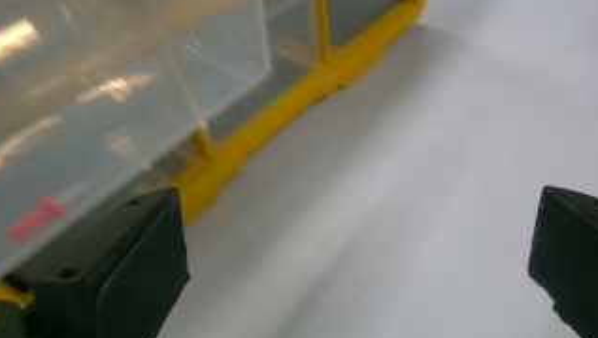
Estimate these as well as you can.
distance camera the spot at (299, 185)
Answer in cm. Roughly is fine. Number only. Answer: 27
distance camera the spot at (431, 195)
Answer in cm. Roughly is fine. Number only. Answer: 25
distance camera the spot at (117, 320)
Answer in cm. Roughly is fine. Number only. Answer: 7
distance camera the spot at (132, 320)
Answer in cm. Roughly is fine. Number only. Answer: 7
